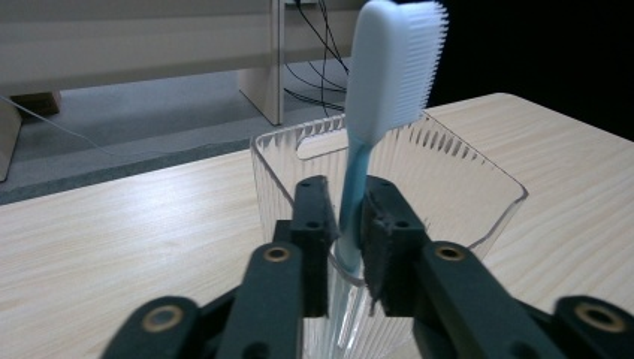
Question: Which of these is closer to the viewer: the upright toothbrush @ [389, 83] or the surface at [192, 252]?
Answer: upright toothbrush @ [389, 83]

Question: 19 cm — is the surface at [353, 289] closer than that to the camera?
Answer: Yes

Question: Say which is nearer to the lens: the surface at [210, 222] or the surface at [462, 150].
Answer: surface at [462, 150]

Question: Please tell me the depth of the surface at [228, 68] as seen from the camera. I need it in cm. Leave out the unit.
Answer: 159.5

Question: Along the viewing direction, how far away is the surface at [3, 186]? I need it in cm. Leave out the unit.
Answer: 144.9

